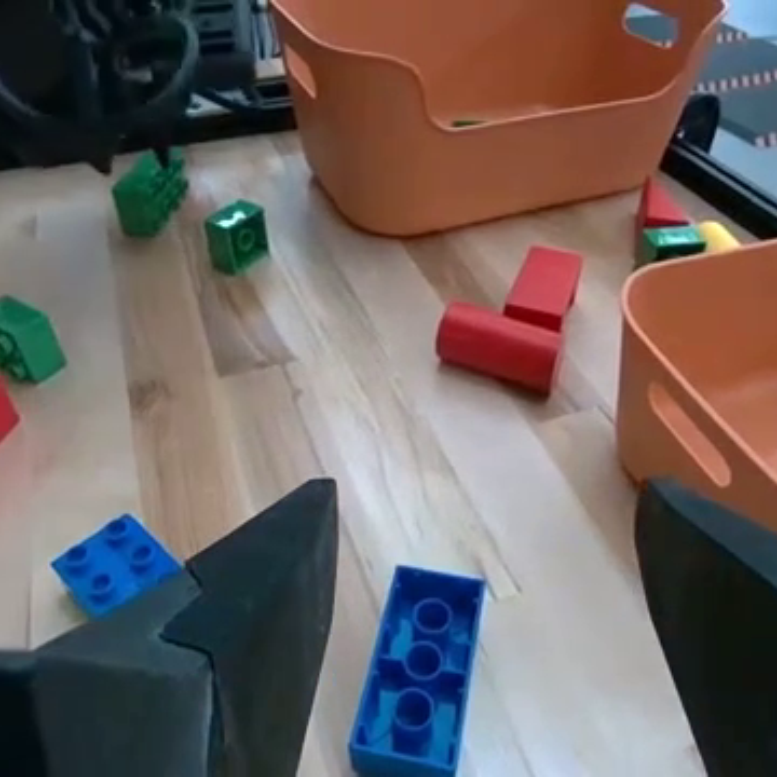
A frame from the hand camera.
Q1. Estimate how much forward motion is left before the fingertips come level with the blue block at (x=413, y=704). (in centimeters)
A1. Something like 7.3 centimeters.

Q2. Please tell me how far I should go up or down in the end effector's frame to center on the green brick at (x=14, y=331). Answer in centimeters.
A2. Shift 3.3 centimeters down.

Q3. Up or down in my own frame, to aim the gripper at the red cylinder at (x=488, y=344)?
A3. Go down.

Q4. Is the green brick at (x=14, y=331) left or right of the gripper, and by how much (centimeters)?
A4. 20.2 centimeters to the left, approximately.

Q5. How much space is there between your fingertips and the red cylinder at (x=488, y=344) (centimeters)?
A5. That's about 24.1 centimeters.

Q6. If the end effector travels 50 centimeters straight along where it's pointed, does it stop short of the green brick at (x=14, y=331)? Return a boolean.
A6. False

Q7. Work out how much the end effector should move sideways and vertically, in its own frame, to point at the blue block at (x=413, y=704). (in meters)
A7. Move 0.011 meters to the left and 0.111 meters down.

